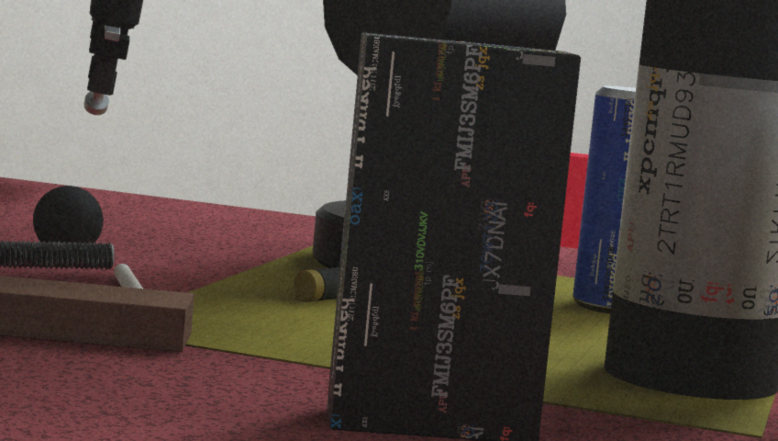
[request] Estimate, in the real 3D scene, the distance from the surface at (x=209, y=134) to the ball at (x=68, y=216). I need it in cm.
[reply] About 344.4 cm.
[request] How far is the surface at (x=769, y=381) from the box at (x=451, y=238)? I need it in cm.
[reply] roughly 22.7 cm
[request] Please tell me the depth of the box at (x=451, y=238) as seen from the camera. I need it in cm.
[reply] Looks like 69.7 cm.
